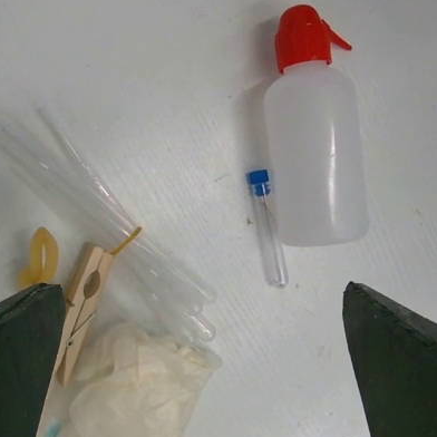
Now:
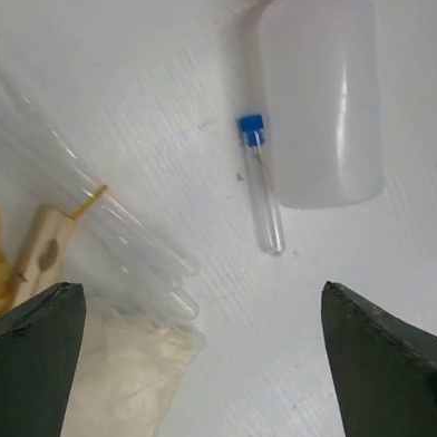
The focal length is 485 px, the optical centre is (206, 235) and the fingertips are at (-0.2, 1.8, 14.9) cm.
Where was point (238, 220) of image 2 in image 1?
[248, 257]
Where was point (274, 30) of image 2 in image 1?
[276, 104]
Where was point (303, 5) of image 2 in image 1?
[299, 84]
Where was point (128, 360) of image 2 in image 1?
[156, 375]
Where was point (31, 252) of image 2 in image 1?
[78, 282]
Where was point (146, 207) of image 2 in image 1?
[172, 246]
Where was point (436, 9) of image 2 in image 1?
[409, 84]
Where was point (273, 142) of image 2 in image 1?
[276, 192]
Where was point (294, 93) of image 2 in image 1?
[293, 153]
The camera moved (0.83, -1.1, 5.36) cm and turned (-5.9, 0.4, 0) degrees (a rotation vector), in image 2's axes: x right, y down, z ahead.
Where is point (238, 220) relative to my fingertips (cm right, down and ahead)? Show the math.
Match in image 1: (248, 257)
Lens distortion: small
Without the rotation = (248, 257) rotated by (5.9, -0.4, 0) degrees = (245, 207)
Disparity in y = 207 − 220 = -13 px
Pixels from centre = 207 − 235 = -28 px
Depth = (focal length × move down − pixels from centre × move ahead) / disparity = (485 × (-1.1) − (-28) × 5.36) / (-13) = (-533.5 − (-150.08)) / (-13) = -383.42 / (-13) = 29.5 cm
Right of the camera = (x − centre x) × depth / focal length = (238 − 206) × 29.5 / 485 = 1.9 cm
Down from the camera = (y − centre y) × depth / focal length = (220 − 235) × 29.5 / 485 = -0.9 cm
Offset = (right, down, depth) − fingertips = (1.9, -0.9, 29.5) − (-0.2, 1.8, 14.9) = (2.1, -2.7, 14.6) cm
Between the fingers? no
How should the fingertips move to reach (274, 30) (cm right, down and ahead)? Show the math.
Match in image 1: (276, 104)
Lens distortion: small
Without the rotation = (276, 104) rotated by (5.9, -0.4, 0) degrees = (275, 49)
Disparity in y = 49 − 30 = 19 px
Pixels from centre = 49 − 235 = -186 px
Depth = (focal length × move down − pixels from centre × move ahead) / disparity = (485 × (-1.1) − (-186) × 5.36) / 19 = (-533.5 − (-996.96)) / 19 = 463.46 / 19 = 24.4 cm
Right of the camera = (x − centre x) × depth / focal length = (274 − 206) × 24.4 / 485 = 3.4 cm
Down from the camera = (y − centre y) × depth / focal length = (30 − 235) × 24.4 / 485 = -10.3 cm
Offset = (right, down, depth) − fingertips = (3.4, -10.3, 24.4) − (-0.2, 1.8, 14.9) = (3.6, -12.1, 9.5) cm
Between the fingers? no
